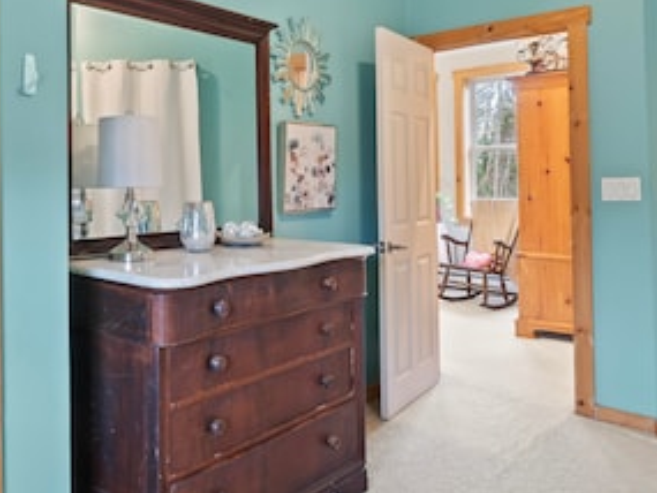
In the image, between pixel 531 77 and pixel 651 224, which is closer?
pixel 651 224

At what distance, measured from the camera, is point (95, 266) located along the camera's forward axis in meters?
1.84

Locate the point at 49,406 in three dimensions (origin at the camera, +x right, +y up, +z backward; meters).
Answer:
(-0.72, -0.41, -1.54)

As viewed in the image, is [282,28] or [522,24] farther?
[522,24]

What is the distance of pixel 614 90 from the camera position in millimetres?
3549

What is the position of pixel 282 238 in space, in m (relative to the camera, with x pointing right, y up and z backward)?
(-0.24, 0.05, -3.01)

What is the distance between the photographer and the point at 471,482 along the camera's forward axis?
2.88 meters

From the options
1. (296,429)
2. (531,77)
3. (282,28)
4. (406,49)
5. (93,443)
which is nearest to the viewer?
(93,443)

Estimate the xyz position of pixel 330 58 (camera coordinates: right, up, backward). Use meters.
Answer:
(-0.01, 1.04, -3.42)

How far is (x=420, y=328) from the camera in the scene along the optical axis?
3.85 meters

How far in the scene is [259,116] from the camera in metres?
2.89

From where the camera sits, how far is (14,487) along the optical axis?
1476 mm

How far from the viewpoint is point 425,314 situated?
3902mm

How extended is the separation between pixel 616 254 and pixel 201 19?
246 centimetres

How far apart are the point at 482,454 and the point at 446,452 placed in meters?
0.16

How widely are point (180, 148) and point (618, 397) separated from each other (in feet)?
8.64

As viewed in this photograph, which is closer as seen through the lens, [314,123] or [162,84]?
[162,84]

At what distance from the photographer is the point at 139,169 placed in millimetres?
1999

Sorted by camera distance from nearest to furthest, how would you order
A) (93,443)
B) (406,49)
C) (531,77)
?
(93,443) → (406,49) → (531,77)

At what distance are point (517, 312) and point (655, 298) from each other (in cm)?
253

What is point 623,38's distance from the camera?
3.49 metres

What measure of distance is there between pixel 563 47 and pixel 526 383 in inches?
115

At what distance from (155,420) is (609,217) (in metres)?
2.76
